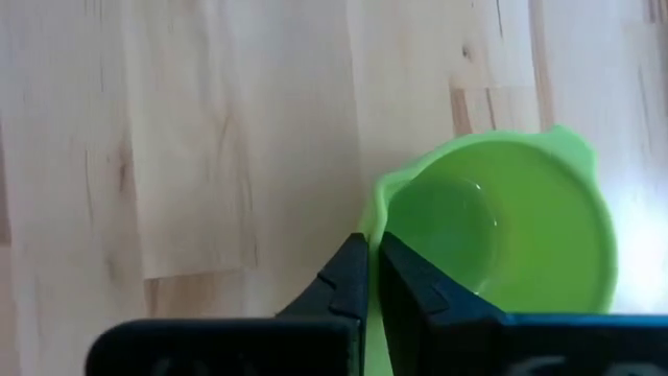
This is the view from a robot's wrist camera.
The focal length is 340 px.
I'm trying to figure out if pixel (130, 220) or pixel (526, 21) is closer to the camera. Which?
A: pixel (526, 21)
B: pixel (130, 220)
B
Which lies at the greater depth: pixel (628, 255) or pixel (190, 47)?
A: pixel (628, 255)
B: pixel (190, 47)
A
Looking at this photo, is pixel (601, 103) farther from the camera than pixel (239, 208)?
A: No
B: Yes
B
